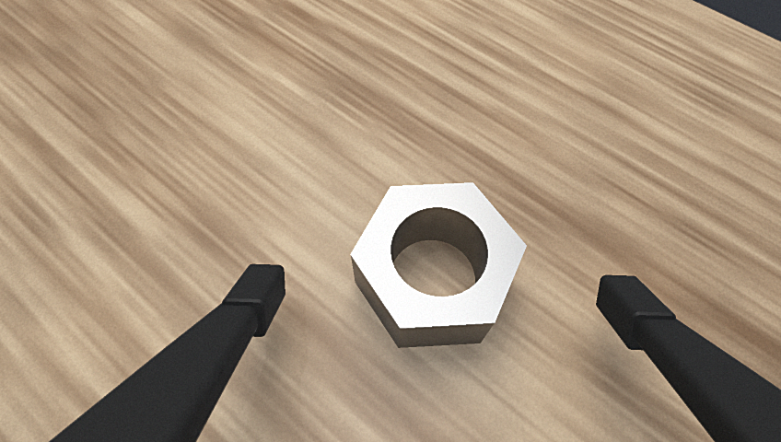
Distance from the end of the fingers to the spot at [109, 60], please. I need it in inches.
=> 5.8
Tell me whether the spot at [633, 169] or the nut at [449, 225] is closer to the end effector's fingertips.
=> nut at [449, 225]
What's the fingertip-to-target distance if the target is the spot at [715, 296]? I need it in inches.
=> 3.2
